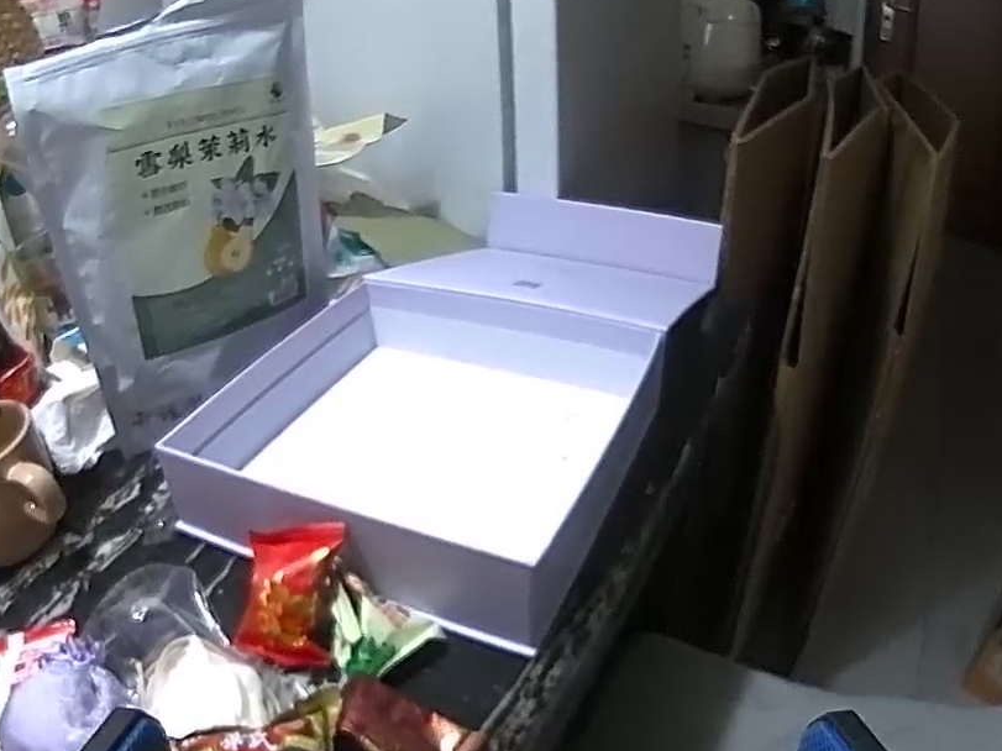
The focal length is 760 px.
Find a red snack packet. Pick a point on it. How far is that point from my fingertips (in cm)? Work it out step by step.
Where the fingertips would meet: pixel (491, 700), depth ≈ 12.9 cm
Red snack packet: pixel (284, 614), depth ≈ 33.1 cm
Ahead = object depth - fingertip depth = 33.1 - 12.9 = 20.2 cm
Right of the fingertips ≈ -9.1 cm
Down from the fingertips ≈ 1.9 cm
Straight-line distance = √(ahead² + right² + down²) = √(20.2² + (-9.1)² + 1.9²) = 22.2 cm
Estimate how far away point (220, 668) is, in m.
0.316
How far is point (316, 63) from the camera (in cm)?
68.8
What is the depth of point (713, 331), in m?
0.587
